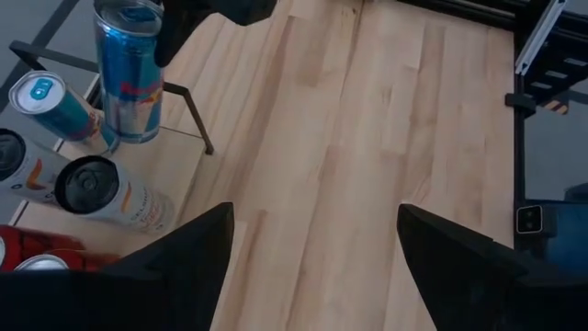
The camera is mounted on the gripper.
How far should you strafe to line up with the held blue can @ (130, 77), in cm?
Close to 15.1 cm to the left.
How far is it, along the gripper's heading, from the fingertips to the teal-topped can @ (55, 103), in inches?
The teal-topped can @ (55, 103) is 8.3 in ahead.
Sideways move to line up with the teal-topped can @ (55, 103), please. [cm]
It's 26.0 cm to the left.
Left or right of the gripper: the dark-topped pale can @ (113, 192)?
Easy: left.
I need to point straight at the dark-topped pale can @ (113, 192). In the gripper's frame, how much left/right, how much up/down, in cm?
The gripper should go 17.3 cm to the left and 5.5 cm down.
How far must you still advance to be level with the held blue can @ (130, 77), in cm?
Looks like 16.4 cm.
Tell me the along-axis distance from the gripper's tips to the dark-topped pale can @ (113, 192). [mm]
Looks like 142 mm.
